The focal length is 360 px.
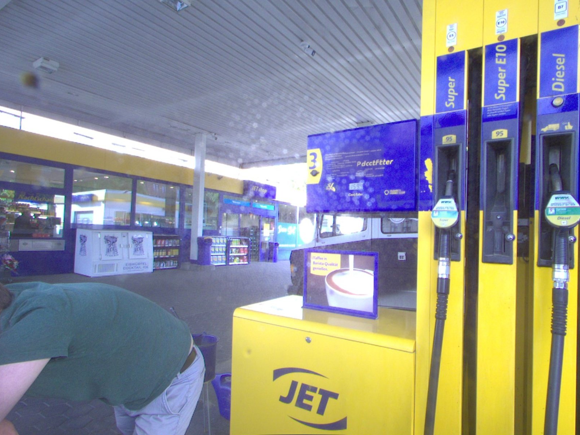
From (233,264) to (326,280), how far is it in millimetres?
8396

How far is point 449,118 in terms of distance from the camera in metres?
1.14

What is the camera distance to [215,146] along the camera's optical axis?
14.5 meters

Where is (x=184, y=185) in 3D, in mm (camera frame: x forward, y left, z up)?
(13056, 3824, 1108)

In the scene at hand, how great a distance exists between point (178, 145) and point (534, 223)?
14.8m

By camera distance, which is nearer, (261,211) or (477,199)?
(477,199)

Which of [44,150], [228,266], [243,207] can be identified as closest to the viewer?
[44,150]

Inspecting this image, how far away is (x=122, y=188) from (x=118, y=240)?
5.50 metres

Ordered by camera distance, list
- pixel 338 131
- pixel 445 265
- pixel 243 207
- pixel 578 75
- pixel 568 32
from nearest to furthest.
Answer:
pixel 568 32 < pixel 578 75 < pixel 338 131 < pixel 445 265 < pixel 243 207

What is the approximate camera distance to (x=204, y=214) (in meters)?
12.8

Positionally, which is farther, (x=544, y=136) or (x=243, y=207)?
(x=243, y=207)

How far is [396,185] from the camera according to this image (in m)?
1.24

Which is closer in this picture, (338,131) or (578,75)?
(578,75)

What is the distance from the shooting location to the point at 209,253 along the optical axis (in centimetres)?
1229

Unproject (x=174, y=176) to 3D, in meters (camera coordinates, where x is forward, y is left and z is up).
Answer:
(12.61, 4.05, 1.37)

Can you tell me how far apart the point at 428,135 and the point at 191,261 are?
39.9ft

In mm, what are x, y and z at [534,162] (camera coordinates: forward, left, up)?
(1042, -729, 157)

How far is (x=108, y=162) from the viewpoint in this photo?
1070 cm

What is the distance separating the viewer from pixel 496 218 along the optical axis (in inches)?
44.9

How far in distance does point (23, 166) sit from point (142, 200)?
6944 millimetres

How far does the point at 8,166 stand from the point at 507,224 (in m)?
12.3

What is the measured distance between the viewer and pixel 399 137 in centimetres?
124

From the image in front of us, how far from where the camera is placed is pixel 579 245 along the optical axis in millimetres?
1067
